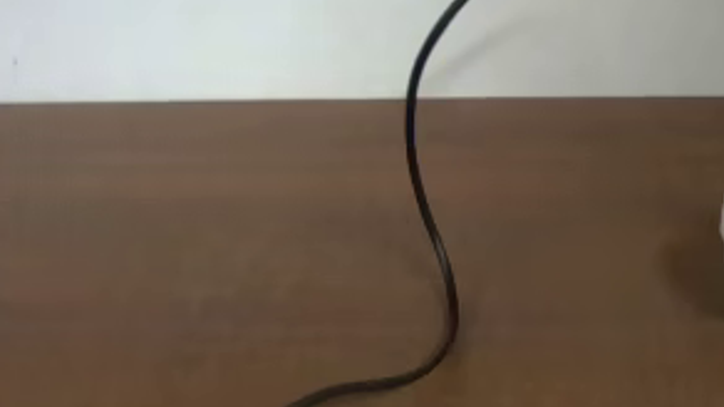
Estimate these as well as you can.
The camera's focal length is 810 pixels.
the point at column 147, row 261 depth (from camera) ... 45.8 centimetres
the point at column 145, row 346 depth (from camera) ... 39.4 centimetres
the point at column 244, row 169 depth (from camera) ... 54.4 centimetres
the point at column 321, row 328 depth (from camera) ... 39.3 centimetres
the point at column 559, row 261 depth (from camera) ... 42.1 centimetres
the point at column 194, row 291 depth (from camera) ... 43.0 centimetres
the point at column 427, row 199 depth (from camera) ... 48.8 centimetres
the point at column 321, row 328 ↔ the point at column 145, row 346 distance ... 8.1 centimetres
